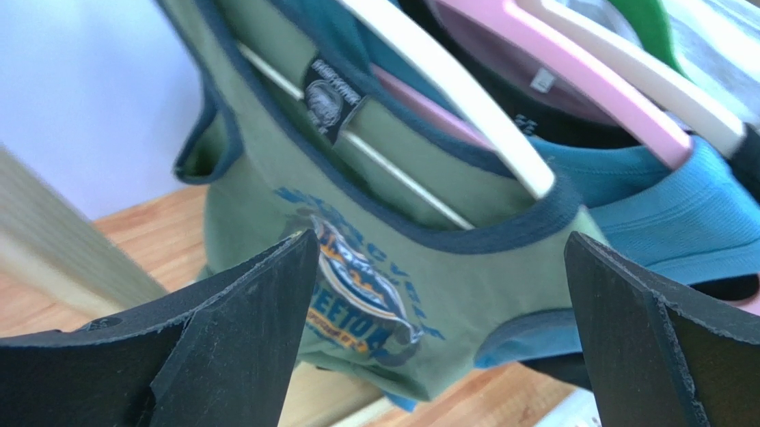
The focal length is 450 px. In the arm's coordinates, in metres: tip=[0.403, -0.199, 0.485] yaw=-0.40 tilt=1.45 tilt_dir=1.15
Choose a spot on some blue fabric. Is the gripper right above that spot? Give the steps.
Blue fabric: at (681, 219)
Spot straight below the gripper: (383, 401)
Gap right in the image ≈ 0.130 m
Gap up in the image ≈ 0.043 m
Image right, in the arm's axes = (cos(yaw), sin(yaw)) = (cos(-0.40), sin(-0.40)) = (0.921, -0.389)
Image up, in the arm's axes = (-sin(yaw), cos(yaw)) = (0.389, 0.921)
Move = gap right · image right + gap up · image up = 0.130 · (0.921, -0.389) + 0.043 · (0.389, 0.921) = (0.136, -0.011) m
Target = tip + move = (0.403, -0.199) + (0.136, -0.011) = (0.539, -0.210) m
Length of the move = √(0.136² + (-0.011)²) = 0.136 m
Lined up (within 0.02 m)? 0.136 ≥ 0.02, so no
